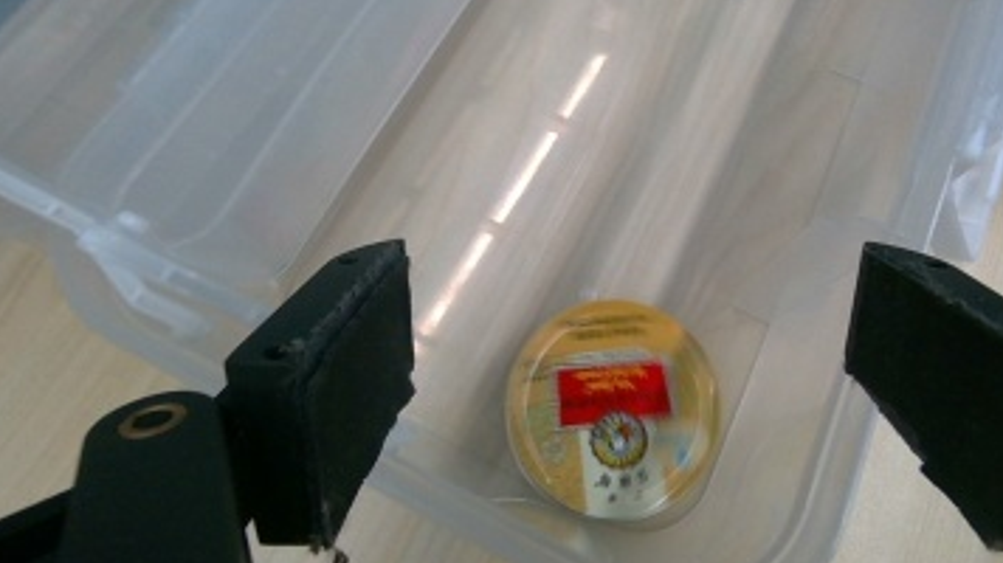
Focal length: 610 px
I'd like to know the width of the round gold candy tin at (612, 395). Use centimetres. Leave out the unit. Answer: 7.0
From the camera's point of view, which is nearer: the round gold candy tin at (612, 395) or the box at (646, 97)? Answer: round gold candy tin
